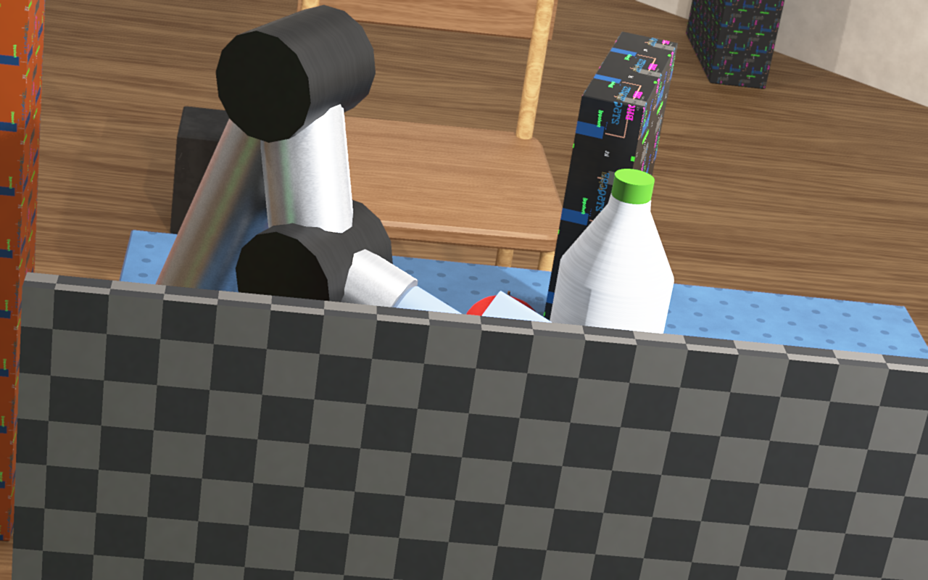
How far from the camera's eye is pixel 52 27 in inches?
185.03

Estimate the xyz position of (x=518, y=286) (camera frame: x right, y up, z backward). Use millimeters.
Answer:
(56, 4, -1943)

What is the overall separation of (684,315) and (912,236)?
96.03 inches

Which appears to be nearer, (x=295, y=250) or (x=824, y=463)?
(x=824, y=463)

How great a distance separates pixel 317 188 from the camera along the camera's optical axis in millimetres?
1357

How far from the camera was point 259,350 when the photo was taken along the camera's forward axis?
1197 mm

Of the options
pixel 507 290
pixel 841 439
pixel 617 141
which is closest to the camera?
pixel 841 439

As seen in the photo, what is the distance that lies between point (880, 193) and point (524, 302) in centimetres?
285.6

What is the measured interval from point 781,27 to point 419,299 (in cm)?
409.9

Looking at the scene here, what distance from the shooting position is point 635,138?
157.0 centimetres

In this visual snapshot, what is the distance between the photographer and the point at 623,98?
1573 millimetres

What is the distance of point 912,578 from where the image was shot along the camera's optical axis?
1303 mm

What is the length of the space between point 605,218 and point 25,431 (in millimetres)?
463

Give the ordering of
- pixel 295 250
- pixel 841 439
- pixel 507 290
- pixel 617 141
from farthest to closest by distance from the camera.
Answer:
pixel 507 290, pixel 617 141, pixel 295 250, pixel 841 439

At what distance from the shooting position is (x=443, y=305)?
136.8 centimetres

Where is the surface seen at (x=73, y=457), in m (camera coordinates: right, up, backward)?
(-0.253, -0.108, -1.224)

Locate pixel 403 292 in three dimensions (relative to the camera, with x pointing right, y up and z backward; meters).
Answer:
(-0.044, -0.002, -1.364)

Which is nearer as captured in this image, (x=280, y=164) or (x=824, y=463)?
(x=824, y=463)

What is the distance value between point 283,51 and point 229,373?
0.822 feet

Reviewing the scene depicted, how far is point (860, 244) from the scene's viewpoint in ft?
13.642

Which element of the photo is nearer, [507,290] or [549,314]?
[549,314]

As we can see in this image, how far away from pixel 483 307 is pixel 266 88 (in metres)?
0.459

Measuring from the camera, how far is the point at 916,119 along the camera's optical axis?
16.277 feet
